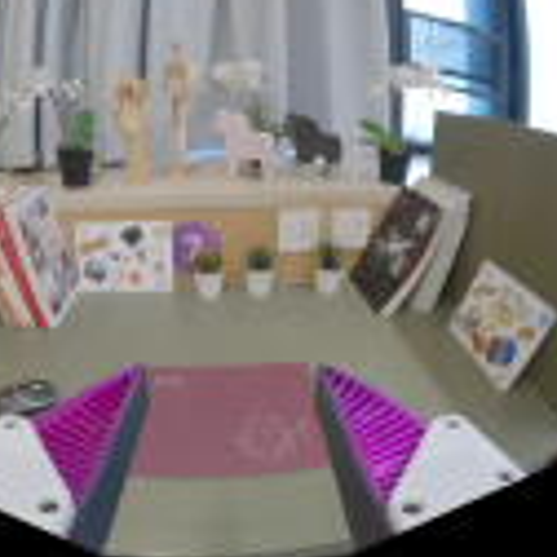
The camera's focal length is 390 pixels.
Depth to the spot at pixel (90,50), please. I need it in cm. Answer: 86.7
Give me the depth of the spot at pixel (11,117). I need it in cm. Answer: 62.6
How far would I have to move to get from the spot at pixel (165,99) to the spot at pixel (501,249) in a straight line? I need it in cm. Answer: 91.7
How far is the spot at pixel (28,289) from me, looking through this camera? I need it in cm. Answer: 59.5
